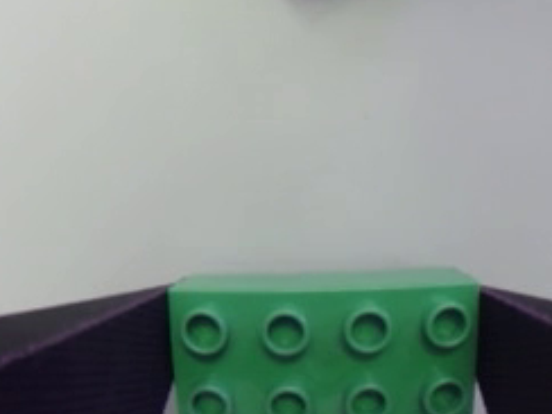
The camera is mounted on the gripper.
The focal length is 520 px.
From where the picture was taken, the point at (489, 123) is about thirteen centimetres away.
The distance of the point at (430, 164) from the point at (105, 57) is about nine centimetres.
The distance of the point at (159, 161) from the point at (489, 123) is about nine centimetres.
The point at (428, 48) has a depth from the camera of thirteen centimetres.
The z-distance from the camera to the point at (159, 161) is thirteen centimetres.
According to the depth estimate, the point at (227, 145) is thirteen centimetres from the camera.
